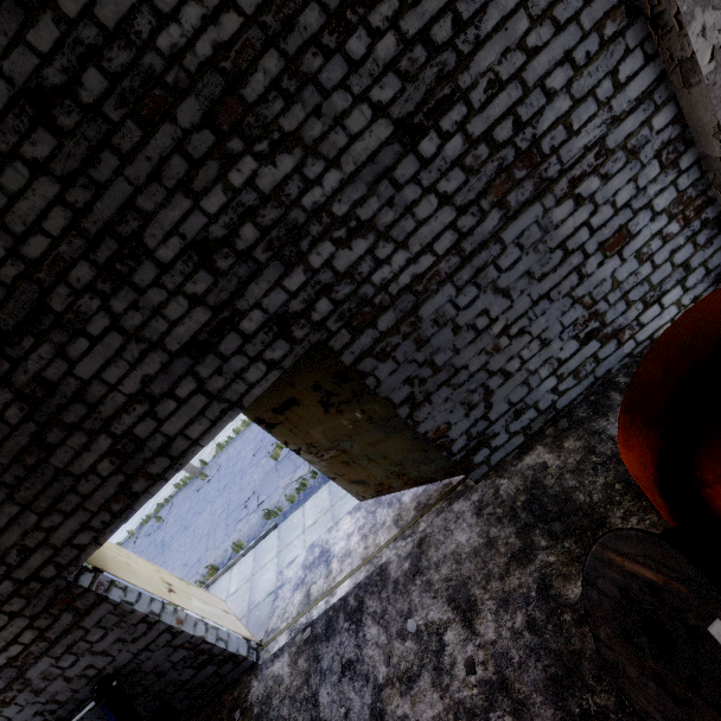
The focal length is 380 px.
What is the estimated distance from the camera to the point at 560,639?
4.46m

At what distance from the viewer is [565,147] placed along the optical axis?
4.77m

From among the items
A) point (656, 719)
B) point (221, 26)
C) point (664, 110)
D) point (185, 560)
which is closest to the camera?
point (656, 719)

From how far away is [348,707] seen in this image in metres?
5.80

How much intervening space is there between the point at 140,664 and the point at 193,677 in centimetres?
103

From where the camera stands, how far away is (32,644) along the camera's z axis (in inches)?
253

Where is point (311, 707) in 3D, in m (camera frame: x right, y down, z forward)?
(-0.78, 5.54, 6.19)

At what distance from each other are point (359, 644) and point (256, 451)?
35.9 ft

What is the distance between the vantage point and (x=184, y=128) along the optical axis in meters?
4.08

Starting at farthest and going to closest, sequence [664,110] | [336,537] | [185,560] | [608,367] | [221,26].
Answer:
[185,560] > [336,537] > [608,367] > [664,110] > [221,26]

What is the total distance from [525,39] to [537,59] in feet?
0.84

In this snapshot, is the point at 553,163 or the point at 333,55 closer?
the point at 333,55

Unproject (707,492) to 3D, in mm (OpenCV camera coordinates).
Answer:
(2942, 1118, 3198)

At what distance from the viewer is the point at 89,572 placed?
6356mm

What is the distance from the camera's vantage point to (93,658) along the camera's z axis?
676cm

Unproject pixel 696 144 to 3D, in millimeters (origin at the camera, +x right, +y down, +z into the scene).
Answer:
(4545, -2926, 5008)

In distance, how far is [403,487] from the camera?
7.79 m

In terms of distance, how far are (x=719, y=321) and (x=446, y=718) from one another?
530 centimetres

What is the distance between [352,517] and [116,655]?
4861mm

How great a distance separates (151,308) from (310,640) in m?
6.42

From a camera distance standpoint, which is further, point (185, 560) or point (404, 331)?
point (185, 560)

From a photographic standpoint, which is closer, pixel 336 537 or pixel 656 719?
pixel 656 719

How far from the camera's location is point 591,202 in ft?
16.7
